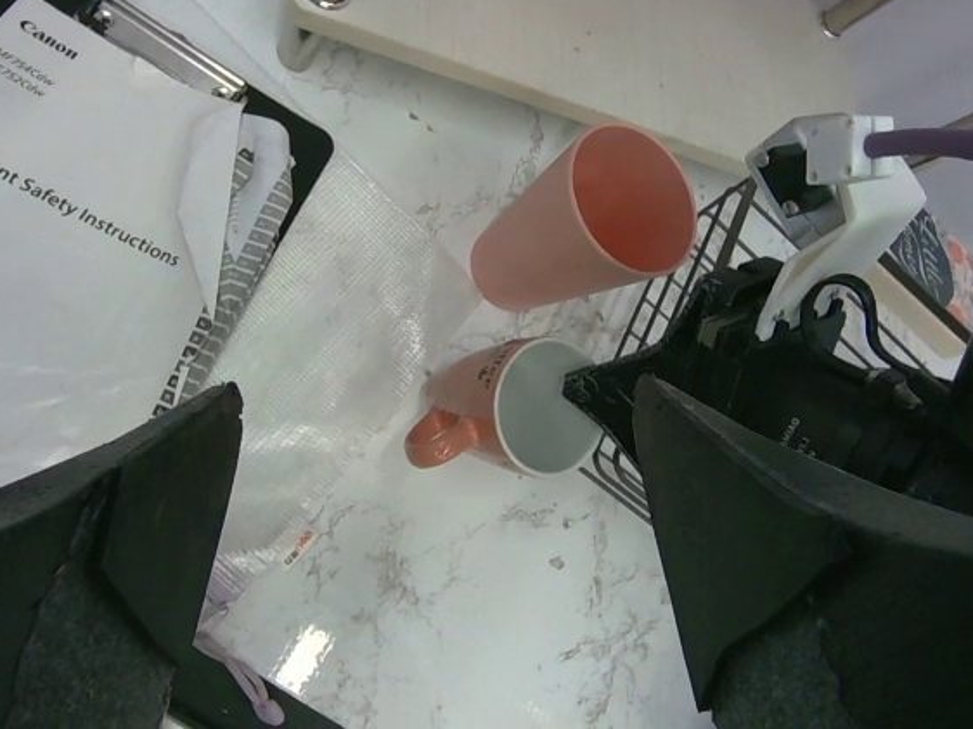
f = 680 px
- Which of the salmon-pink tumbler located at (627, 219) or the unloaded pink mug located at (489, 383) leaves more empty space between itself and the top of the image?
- The unloaded pink mug.
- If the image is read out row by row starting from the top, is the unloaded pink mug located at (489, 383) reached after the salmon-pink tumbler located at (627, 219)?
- Yes.
